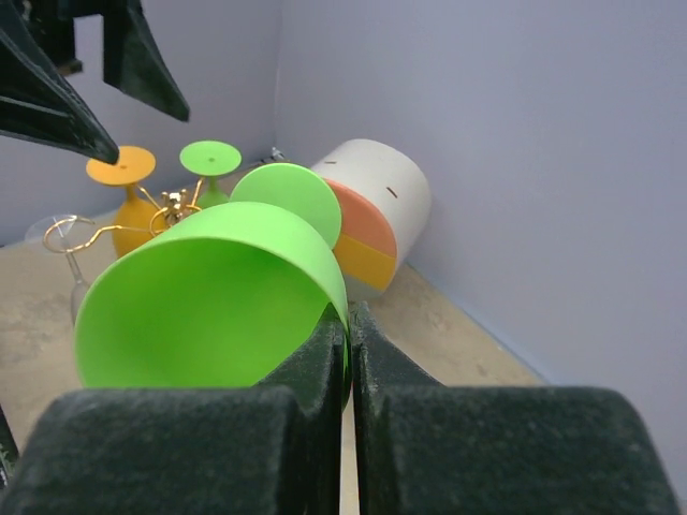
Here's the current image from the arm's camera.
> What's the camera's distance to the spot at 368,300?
about 822mm
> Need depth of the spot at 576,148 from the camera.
about 588mm
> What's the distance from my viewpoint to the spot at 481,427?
about 32mm
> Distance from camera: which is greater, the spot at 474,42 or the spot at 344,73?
the spot at 344,73
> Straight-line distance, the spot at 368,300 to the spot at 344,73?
about 458mm
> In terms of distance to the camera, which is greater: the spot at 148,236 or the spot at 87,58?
the spot at 87,58
